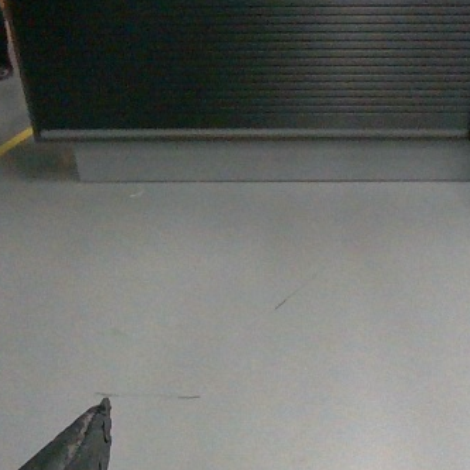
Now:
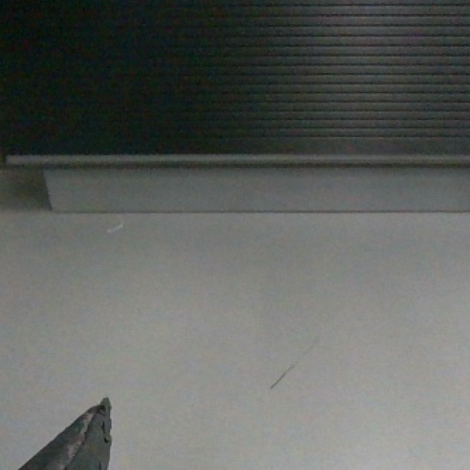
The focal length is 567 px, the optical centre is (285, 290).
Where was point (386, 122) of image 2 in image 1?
[374, 99]
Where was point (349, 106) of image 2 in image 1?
[342, 85]
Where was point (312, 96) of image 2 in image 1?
[309, 77]
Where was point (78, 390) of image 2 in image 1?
[113, 313]
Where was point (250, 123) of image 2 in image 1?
[255, 100]
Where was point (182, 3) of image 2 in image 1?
out of view
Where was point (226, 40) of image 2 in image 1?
[235, 27]
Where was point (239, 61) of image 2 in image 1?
[246, 45]
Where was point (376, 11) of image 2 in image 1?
[364, 2]
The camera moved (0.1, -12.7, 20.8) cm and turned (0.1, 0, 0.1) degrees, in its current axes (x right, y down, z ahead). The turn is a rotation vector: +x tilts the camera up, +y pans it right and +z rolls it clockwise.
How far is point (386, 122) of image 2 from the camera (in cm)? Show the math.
Match in image 1: (374, 99)
Lens distortion: small
Corrected for the turn = (374, 99) rotated by (-0.1, 0, -0.1) degrees = (374, 100)
Parallax in y = 100 − 122 = -22 px
Pixels from centre = 100 − 290 = -190 px
Depth = (focal length × move down − pixels from centre × move ahead) ÷ parallax = (567 × (-12.7) − (-190) × 20.8) ÷ (-22) = (-7200.9 − (-3952)) ÷ (-22) = -3248.9 ÷ (-22) = 147.7 cm
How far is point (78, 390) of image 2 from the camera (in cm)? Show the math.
Match in image 1: (113, 313)
Lens distortion: small
Corrected for the turn = (113, 313) rotated by (-0.1, 0, -0.1) degrees = (113, 314)
Parallax in y = 314 − 390 = -76 px
Pixels from centre = 314 − 290 = 24 px
Depth = (focal length × move down − pixels from centre × move ahead) ÷ parallax = (567 × (-12.7) − 24 × 20.8) ÷ (-76) = (-7200.9 − 499.2) ÷ (-76) = -7700.1 ÷ (-76) = 101.3 cm
